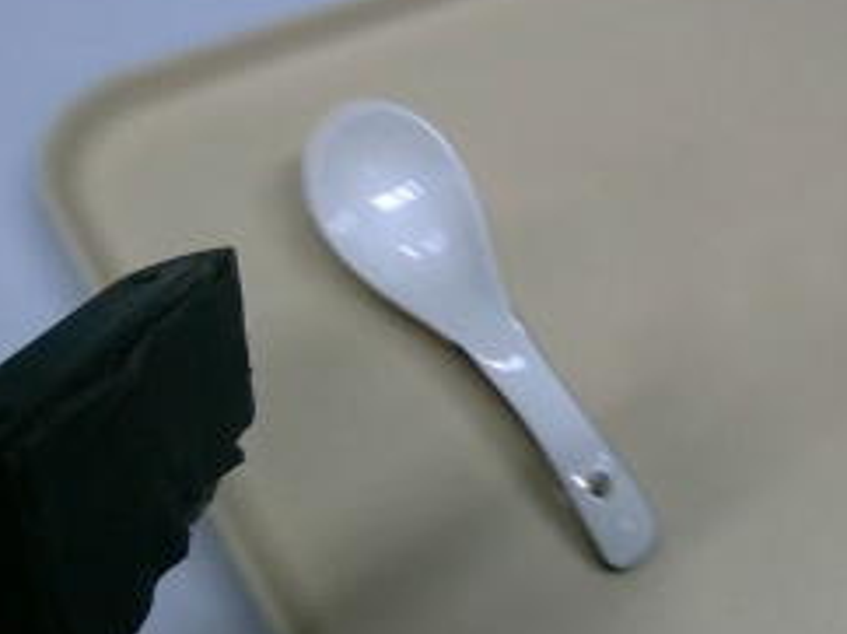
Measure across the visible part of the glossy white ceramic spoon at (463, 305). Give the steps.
Actual size ~ 13.8 cm
Opposite edges: (336, 114), (635, 563)
Size in the image = sqrt((635 - 336)**2 + (563 - 114)**2) = 539 px
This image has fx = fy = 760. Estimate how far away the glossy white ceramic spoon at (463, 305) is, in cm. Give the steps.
Depth = focal length * actual size / size in the image = 760 * 13.8 / 539 = 19.5 cm
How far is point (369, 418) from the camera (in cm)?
19.0
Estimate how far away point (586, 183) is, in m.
0.24
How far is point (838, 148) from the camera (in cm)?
27.4
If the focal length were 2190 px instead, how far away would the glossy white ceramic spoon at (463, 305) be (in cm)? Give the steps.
Depth = focal length * actual size / size in the image = 2190 * 13.8 / 539 = 56.1 cm
